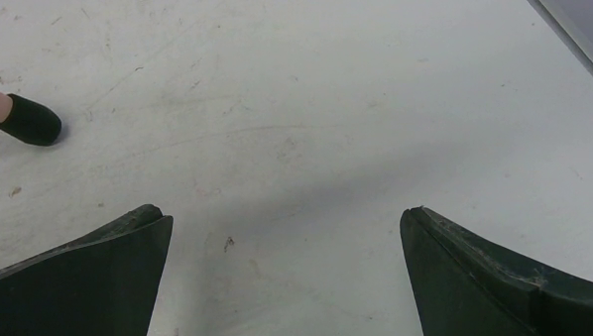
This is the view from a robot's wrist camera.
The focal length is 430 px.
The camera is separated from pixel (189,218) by 7.8 in.
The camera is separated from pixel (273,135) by 8.7 in.
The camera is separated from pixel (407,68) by 9.6 in.
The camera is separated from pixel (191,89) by 9.2 in.
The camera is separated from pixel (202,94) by 9.1 in.
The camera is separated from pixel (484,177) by 8.3 in.
